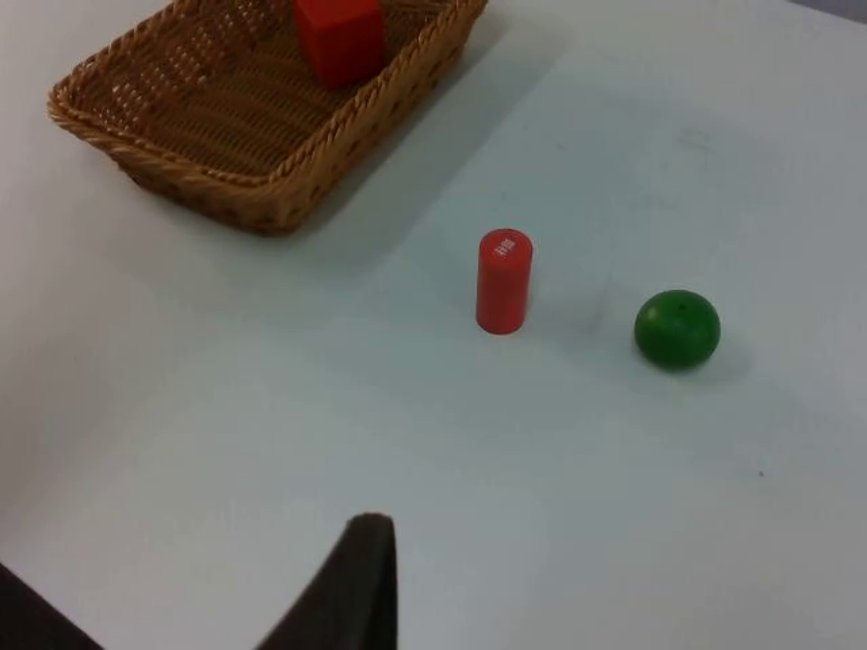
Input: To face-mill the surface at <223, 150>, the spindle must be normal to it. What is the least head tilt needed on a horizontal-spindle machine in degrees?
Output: 88
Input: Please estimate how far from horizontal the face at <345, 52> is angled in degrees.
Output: 87
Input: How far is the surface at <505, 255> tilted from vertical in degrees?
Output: 88
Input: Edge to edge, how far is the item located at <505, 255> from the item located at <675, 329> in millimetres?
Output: 58
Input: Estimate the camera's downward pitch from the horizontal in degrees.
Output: 52
